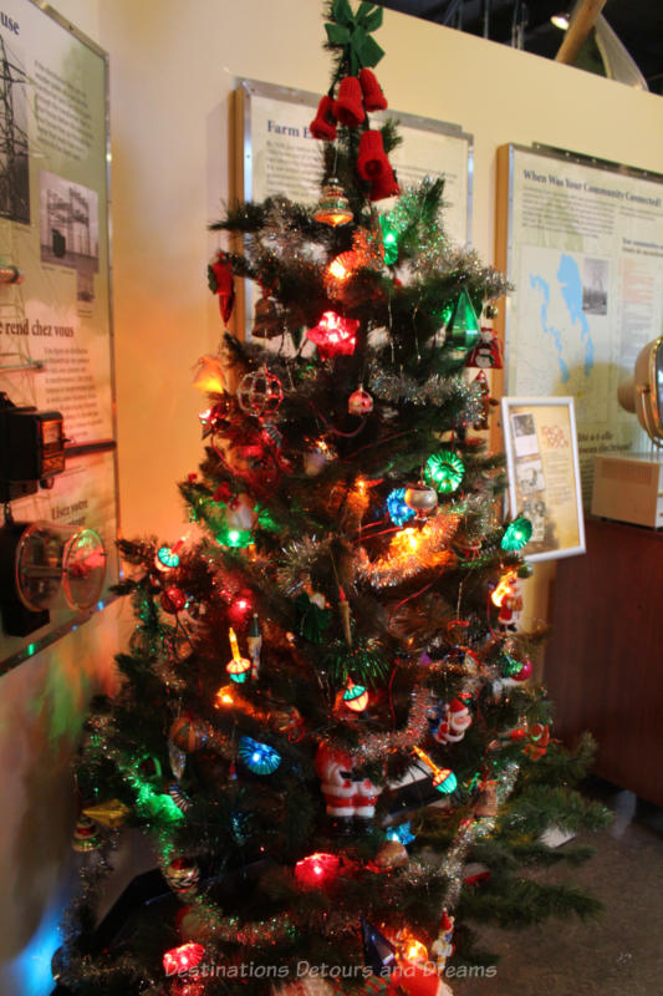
1. So which is larger, the santa claus ornament @ column 345, row 788 or else the framed photograph @ column 545, row 473?
The framed photograph
2. What's the actual width across the santa claus ornament @ column 345, row 788, in meters?
0.07 m
3. Along the viewing direction, how far away is the santa claus ornament @ column 345, row 788, in meters?
1.27 m
4. What depth would a depth sensor at the camera report for the framed photograph @ column 545, row 473, in meters?
1.89 m
